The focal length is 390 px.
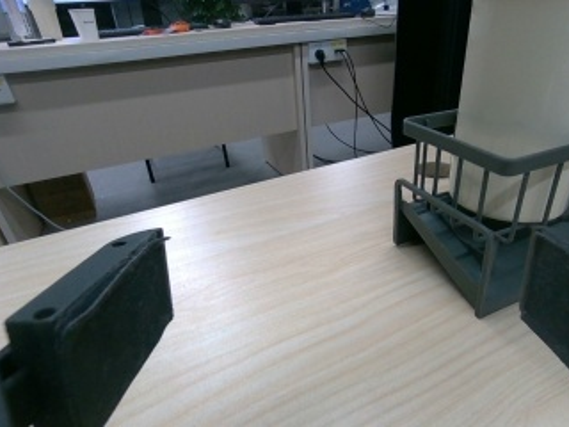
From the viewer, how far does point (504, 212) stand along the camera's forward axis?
0.230 meters

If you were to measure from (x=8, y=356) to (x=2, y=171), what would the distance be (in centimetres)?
159.7

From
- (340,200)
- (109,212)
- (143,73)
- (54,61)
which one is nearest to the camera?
(340,200)

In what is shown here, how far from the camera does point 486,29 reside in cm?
20.4

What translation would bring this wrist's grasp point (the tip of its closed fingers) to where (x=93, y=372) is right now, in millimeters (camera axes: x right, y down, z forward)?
(-50, 19, -47)

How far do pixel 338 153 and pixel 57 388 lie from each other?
1972 mm

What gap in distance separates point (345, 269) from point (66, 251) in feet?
0.801

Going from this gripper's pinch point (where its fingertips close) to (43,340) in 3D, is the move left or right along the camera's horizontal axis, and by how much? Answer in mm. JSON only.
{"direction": "left", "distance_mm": 53}

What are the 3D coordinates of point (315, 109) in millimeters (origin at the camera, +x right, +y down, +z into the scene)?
(139, -455, 1679)

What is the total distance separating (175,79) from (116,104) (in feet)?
0.719

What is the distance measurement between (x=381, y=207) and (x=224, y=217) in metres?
0.151

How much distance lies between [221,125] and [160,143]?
23.9cm

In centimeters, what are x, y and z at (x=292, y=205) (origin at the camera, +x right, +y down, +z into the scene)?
(0.9, -0.8, 38.6)

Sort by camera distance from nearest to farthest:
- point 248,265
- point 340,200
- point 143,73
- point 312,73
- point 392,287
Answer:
point 392,287
point 248,265
point 340,200
point 143,73
point 312,73

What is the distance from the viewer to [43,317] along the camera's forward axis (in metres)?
0.059

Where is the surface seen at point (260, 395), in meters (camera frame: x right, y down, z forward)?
(-0.012, 0.094, 0.199)

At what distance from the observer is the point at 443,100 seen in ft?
4.664

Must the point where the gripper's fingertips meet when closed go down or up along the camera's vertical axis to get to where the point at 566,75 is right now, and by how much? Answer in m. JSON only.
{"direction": "up", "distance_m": 0.078}

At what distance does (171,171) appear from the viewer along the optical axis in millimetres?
2239

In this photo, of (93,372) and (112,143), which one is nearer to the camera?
(93,372)

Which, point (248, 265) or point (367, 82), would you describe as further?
point (367, 82)

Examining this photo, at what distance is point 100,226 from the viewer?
383 millimetres

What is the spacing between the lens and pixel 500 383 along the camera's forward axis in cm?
18.8

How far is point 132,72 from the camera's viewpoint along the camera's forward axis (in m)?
1.350

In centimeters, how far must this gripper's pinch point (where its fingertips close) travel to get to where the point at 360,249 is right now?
20.0

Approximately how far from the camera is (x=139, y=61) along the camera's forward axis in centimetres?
134.2

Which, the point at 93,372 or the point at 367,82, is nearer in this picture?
the point at 93,372
